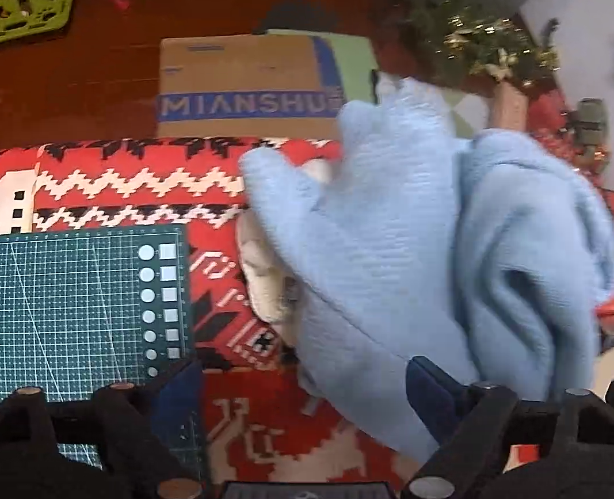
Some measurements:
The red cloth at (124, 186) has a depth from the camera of 36.4 cm.
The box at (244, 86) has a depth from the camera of 103.8 cm.
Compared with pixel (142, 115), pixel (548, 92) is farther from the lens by 43.2 cm.
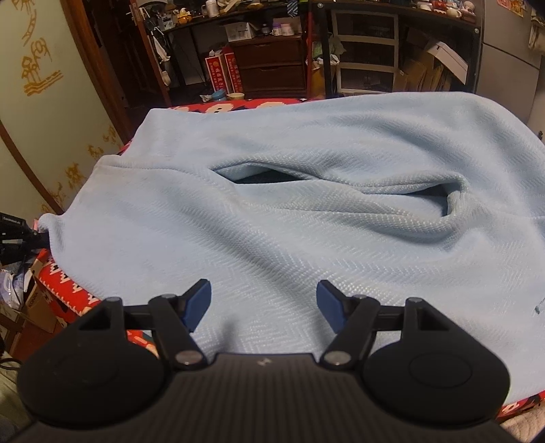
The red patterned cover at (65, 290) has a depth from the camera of 28.7 cm.
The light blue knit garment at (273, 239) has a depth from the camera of 24.4 cm.
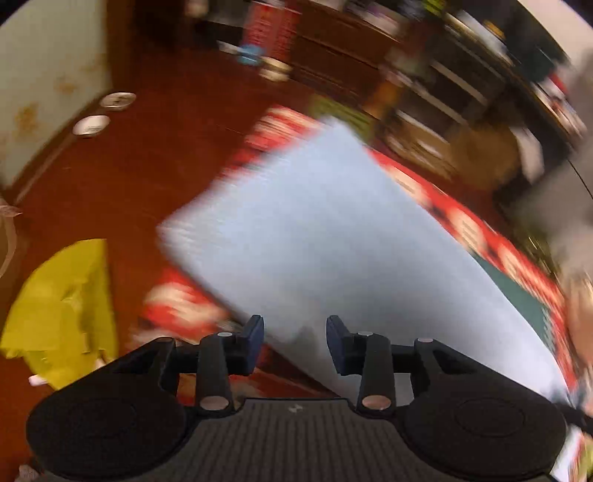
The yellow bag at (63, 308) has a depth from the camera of 40.1 cm.
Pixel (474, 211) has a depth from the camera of 130.5 cm.
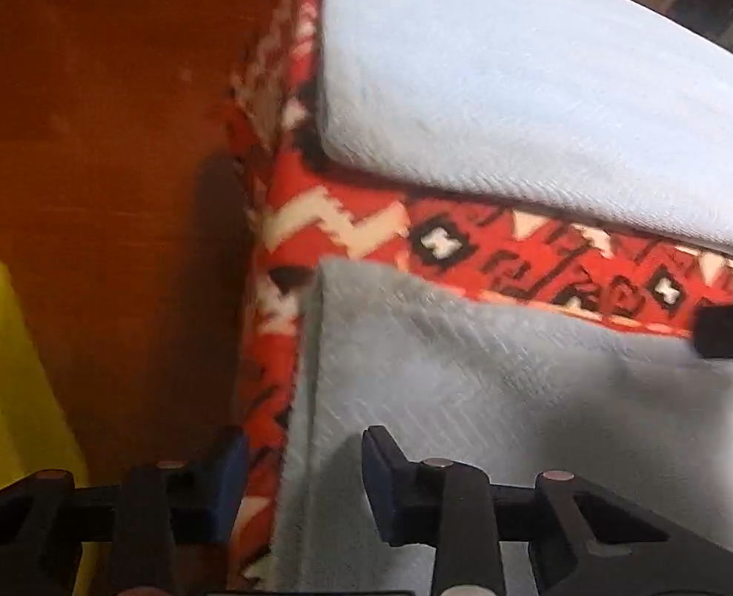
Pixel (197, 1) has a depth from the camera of 99.4 cm.
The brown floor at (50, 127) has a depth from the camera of 78.5 cm.
